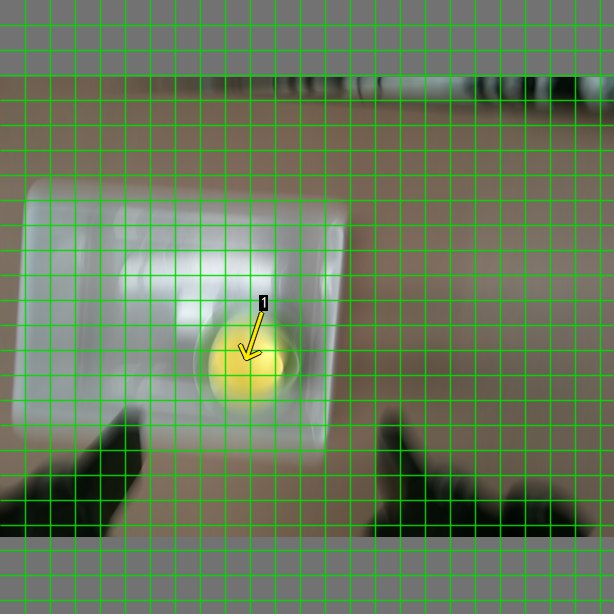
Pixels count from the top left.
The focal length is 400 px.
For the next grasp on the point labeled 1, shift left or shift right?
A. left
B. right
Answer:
A
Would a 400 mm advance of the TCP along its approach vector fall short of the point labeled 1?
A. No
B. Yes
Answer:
A
